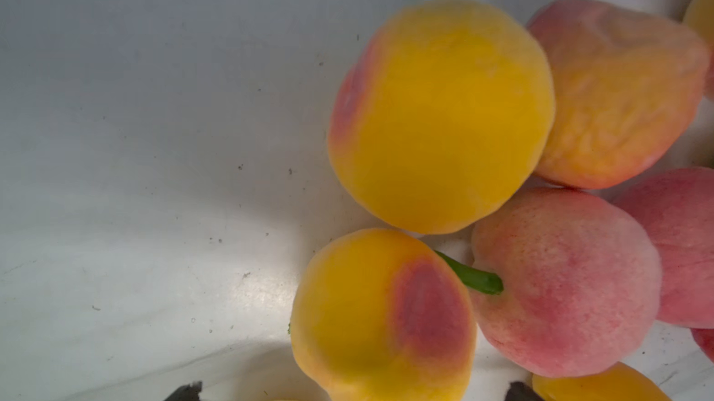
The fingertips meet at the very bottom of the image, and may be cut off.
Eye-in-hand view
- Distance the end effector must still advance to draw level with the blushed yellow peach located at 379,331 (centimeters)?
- Roughly 1.6 cm
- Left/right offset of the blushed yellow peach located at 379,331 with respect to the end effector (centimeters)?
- Right 1.2 cm
